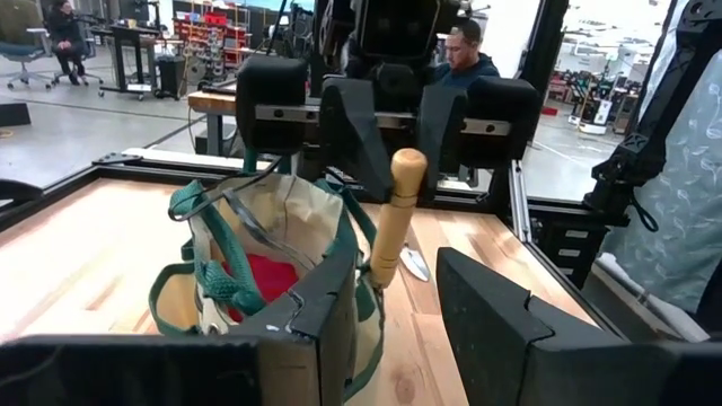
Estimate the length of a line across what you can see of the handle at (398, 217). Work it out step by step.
Actual size ≈ 1.5 cm
Edges: (380, 214), (409, 220)
Size in the image = √((409 − 380)² + (220 − 214)²) = 30 px
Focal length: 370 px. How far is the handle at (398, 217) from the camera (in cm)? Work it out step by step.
Depth = focal length × actual size ÷ size in the image = 370 × 1.5 ÷ 30 = 18.5 cm
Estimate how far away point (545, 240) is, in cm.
72.3
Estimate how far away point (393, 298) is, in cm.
42.6
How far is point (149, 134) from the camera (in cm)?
359.8
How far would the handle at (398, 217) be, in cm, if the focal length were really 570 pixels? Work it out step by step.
Depth = focal length × actual size ÷ size in the image = 570 × 1.5 ÷ 30 = 28.5 cm
